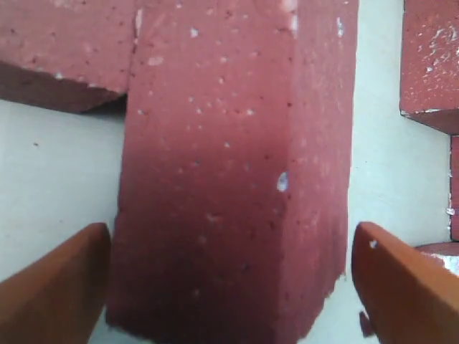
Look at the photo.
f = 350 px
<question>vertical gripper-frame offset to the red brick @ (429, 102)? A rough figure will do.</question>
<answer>I'd say 4 mm up.</answer>
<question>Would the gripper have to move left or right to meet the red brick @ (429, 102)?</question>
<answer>right</answer>
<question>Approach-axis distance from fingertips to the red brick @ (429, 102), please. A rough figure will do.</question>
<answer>Estimated 219 mm.</answer>
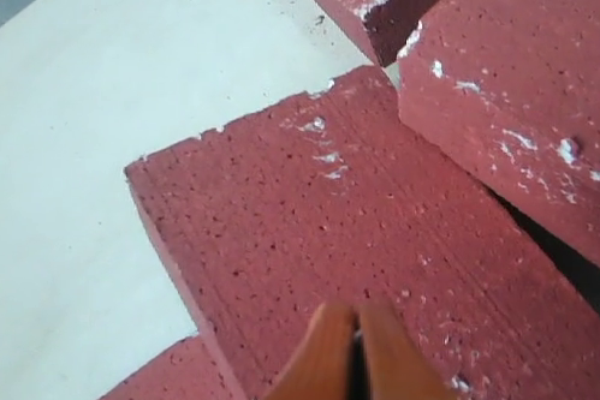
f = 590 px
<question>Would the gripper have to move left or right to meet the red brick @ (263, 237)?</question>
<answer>left</answer>
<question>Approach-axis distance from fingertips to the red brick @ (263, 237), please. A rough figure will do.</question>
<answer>Estimated 84 mm.</answer>
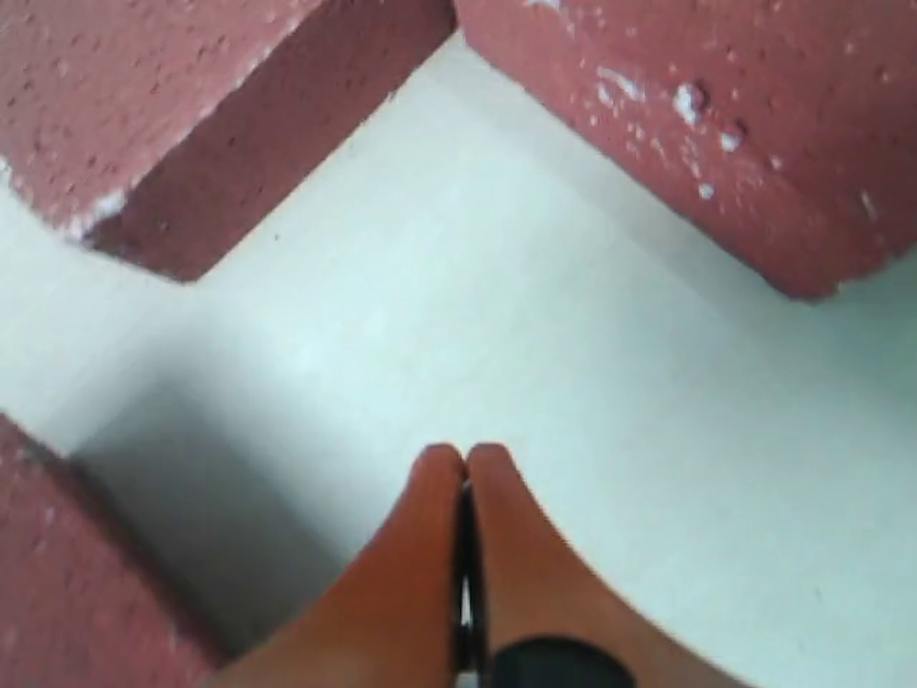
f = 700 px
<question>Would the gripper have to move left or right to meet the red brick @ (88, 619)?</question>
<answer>left</answer>
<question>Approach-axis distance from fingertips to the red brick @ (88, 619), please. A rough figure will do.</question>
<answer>Estimated 10 mm.</answer>
